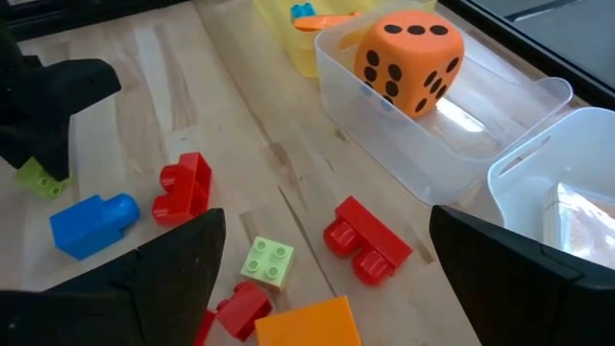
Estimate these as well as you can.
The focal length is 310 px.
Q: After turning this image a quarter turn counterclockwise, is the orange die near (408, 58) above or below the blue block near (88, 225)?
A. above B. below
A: A. above
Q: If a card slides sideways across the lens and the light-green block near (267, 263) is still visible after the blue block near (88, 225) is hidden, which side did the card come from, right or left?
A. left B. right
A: A. left
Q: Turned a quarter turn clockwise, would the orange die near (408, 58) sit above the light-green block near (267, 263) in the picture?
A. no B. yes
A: A. no
